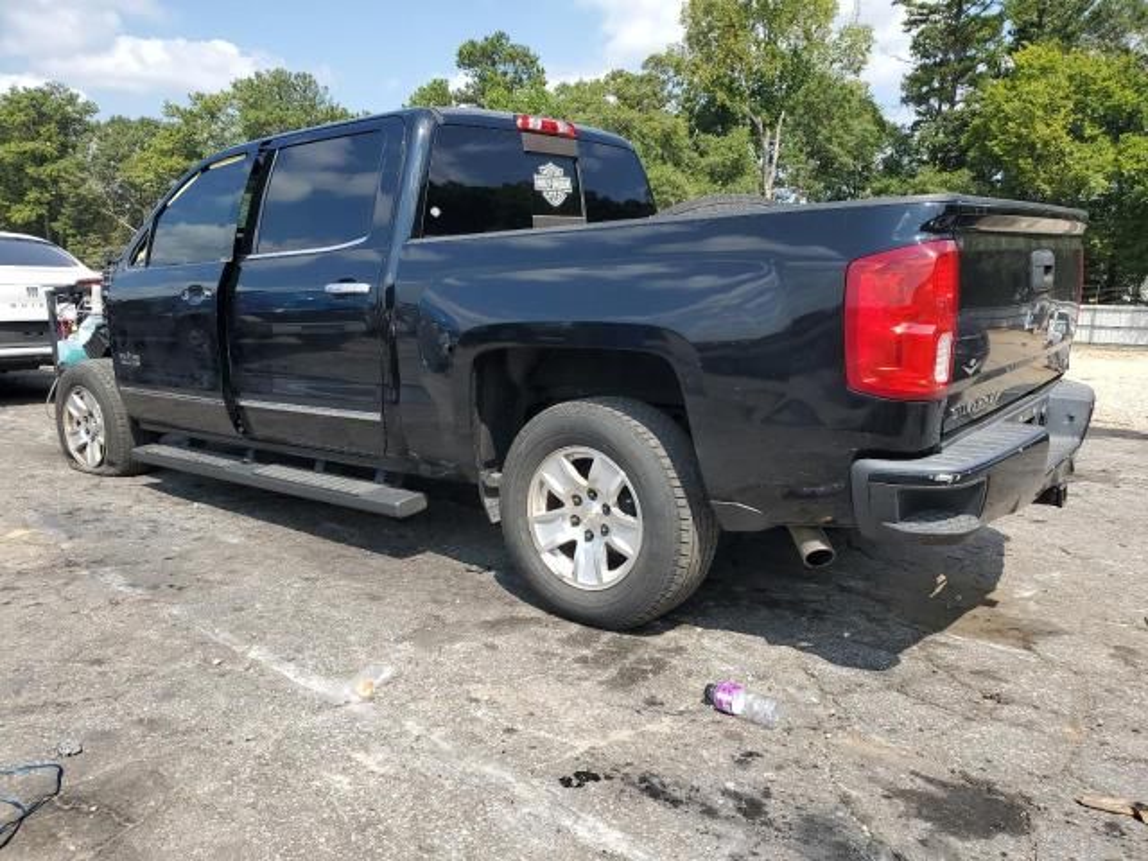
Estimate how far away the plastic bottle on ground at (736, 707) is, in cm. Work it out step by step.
Opposite edges: (703, 692), (778, 714)
True size ≈ 24.8 cm
Size in the image = √((778 − 703)² + (714 − 692)²) = 78 px
Focal length ≈ 920 px
Distance from the camera = focal length × true size ÷ size in the image = 920 × 24.8 ÷ 78 = 292.5 cm
